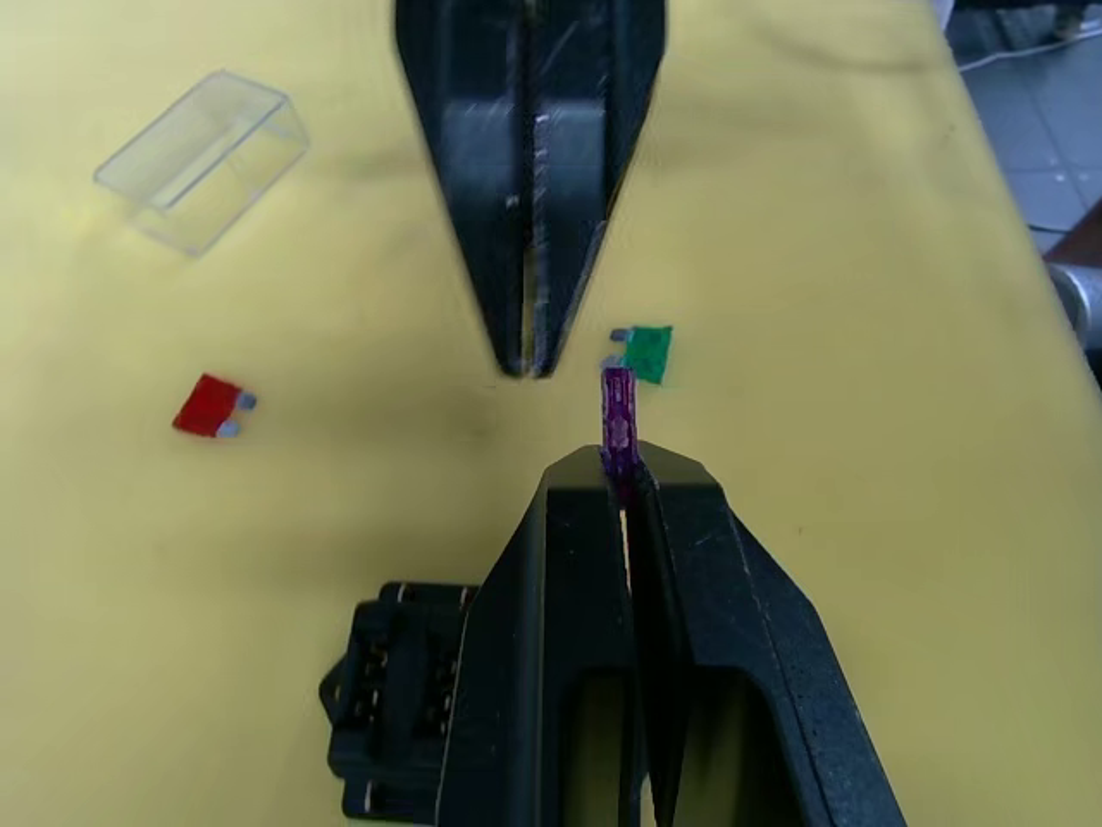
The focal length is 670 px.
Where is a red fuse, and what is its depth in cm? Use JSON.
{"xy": [216, 405], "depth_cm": 20.5}
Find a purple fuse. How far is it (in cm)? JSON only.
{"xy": [619, 416], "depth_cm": 8.6}
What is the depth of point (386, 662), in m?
0.143
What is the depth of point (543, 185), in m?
0.081
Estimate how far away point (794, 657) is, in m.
0.062
